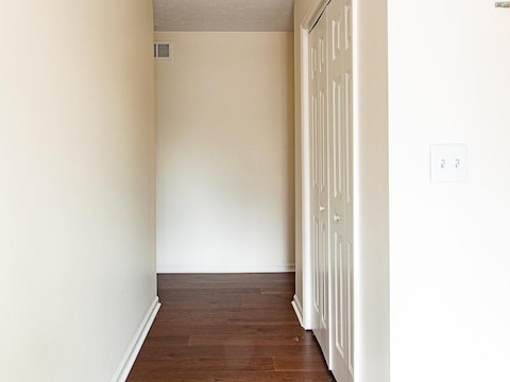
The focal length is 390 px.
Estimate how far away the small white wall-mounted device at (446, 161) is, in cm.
128.9
